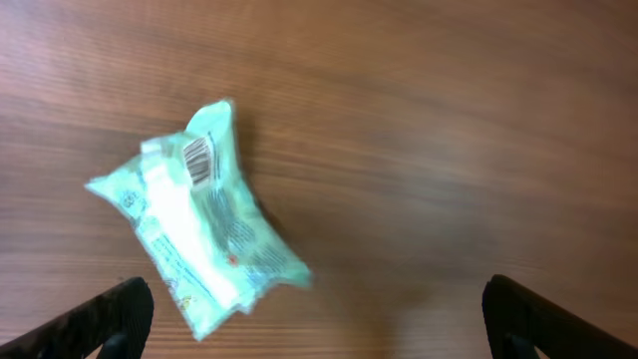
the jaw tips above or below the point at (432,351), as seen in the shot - Above
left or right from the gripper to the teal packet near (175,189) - Left
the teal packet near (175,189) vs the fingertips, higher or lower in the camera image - Higher
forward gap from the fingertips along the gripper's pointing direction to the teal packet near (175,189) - 6.9 cm
